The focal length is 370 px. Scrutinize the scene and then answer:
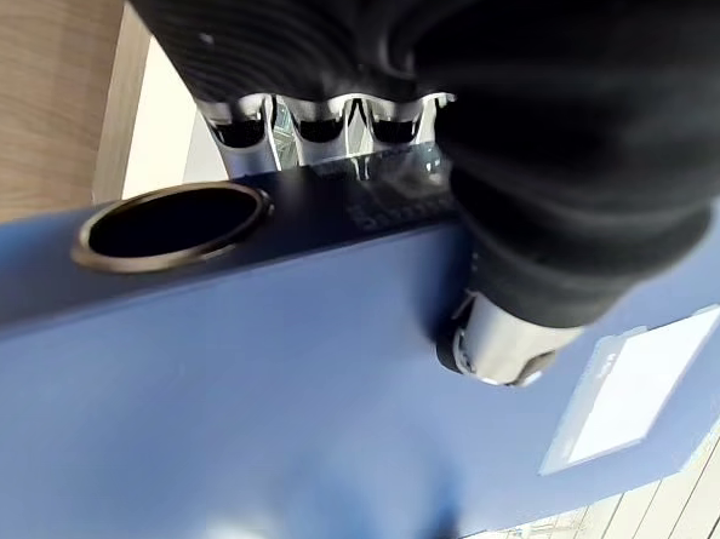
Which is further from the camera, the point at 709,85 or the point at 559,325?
the point at 559,325

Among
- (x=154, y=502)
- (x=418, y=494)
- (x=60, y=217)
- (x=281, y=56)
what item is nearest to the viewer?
(x=281, y=56)

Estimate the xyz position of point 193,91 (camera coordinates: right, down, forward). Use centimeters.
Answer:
(-3.6, -3.9, 8.4)

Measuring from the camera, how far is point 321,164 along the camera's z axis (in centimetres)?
9.5

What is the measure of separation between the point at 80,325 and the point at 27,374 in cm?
2.7

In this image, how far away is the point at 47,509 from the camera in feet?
0.354

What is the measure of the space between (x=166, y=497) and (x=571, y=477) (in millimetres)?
194

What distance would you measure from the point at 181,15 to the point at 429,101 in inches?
2.42

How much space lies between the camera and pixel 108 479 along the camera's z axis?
11.2cm

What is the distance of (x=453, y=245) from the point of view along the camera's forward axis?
77 millimetres

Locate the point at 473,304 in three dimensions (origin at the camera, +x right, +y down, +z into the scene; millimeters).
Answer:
(26, 8, 81)

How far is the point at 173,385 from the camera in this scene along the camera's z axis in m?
0.088

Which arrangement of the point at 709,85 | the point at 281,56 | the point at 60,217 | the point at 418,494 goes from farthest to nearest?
the point at 418,494, the point at 60,217, the point at 281,56, the point at 709,85

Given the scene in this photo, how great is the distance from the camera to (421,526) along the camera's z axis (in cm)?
18.0

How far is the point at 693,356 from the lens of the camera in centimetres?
13.7

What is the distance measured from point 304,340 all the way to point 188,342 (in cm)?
2.4

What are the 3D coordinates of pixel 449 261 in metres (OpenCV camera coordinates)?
(0.019, -0.002, 0.079)

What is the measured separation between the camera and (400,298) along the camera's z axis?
0.082m

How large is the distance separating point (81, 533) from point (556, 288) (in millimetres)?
139

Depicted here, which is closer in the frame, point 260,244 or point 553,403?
point 260,244

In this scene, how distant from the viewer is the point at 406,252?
75 mm

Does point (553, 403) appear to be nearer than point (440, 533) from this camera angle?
Yes

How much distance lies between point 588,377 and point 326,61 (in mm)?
138
